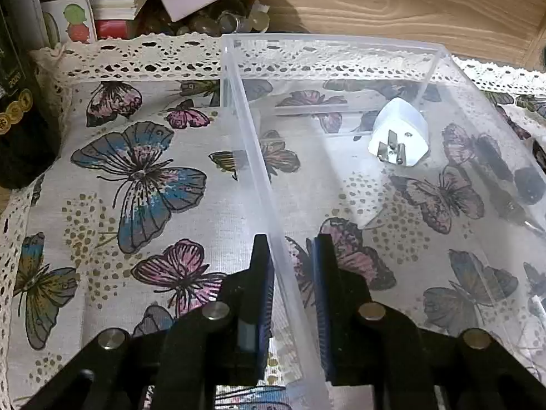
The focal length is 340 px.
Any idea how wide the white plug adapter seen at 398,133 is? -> Just about 1.5 inches.
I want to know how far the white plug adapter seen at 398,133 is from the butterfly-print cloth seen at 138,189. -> I'd say 6.8 inches.
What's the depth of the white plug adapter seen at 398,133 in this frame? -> Estimated at 8.8 inches.
